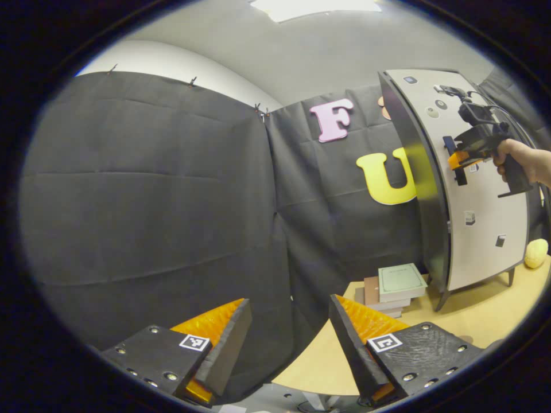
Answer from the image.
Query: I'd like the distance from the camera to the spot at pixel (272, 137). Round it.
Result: 127cm
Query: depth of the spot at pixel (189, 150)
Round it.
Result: 78cm
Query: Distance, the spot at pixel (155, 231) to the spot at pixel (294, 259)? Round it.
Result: 82cm
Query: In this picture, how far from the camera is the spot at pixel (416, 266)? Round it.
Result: 74cm
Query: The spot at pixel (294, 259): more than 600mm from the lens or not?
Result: yes
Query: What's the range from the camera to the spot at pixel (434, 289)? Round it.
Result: 51cm
